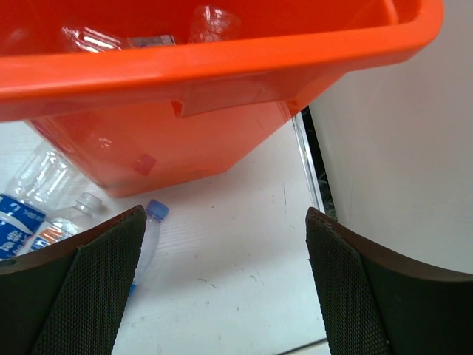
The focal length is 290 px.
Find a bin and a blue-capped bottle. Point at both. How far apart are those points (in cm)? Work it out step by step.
Bin: at (148, 118), depth ≈ 19.2 cm
Blue-capped bottle: at (157, 211), depth ≈ 43.3 cm
Difference in the image plane ≈ 10.5 cm
Depth difference = 43.3 - 19.2 = 24.1 cm
Distance = sqrt(difference in the image plane^2 + depth difference^2) = sqrt(10.5^2 + 24.1^2) = 26.3 cm
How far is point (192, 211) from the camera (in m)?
0.490
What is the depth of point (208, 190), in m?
0.506
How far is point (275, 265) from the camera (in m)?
0.508
